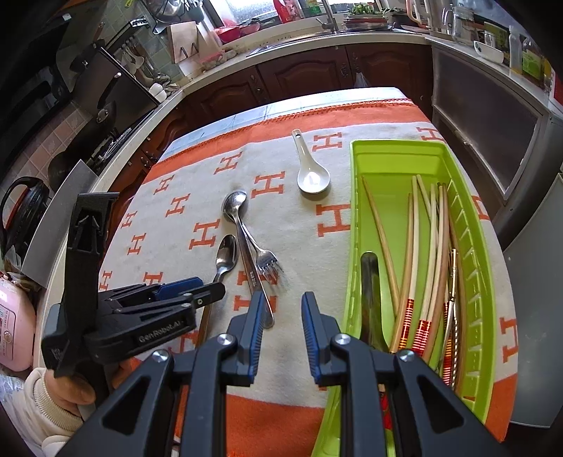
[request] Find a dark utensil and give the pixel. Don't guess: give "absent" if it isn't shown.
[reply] column 369, row 291
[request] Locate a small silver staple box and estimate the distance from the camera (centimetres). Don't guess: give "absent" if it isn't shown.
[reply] absent
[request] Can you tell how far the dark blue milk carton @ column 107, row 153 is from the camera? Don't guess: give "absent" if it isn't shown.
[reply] absent
